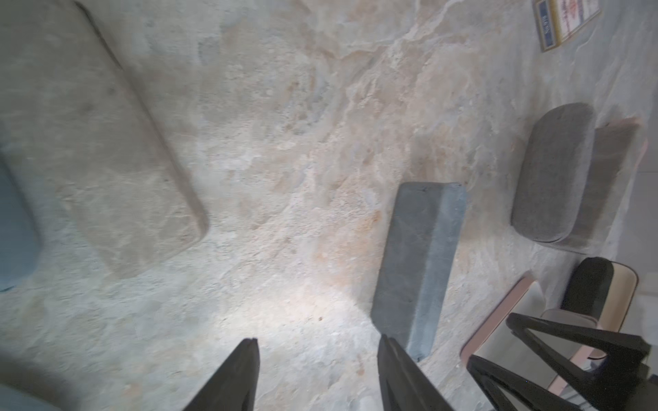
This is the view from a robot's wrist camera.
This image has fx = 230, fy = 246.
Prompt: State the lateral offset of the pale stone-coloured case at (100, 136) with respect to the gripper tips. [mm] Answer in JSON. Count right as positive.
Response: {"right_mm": -140}

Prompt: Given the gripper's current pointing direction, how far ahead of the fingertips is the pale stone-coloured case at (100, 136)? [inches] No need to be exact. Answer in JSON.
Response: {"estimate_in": 3}

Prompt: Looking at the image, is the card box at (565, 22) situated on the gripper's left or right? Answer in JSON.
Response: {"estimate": "right"}

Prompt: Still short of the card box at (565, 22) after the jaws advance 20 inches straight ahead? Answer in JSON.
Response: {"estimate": false}

